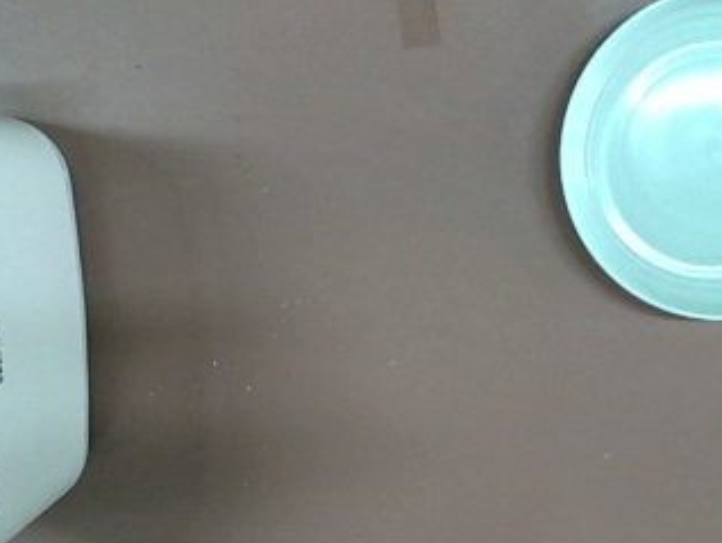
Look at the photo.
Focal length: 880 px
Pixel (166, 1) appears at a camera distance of 553 millimeters.
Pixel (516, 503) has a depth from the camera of 567 millimeters.
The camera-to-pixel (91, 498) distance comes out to 597 millimeters.
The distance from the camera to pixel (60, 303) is 523 millimeters.
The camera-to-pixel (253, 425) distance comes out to 579 millimeters.
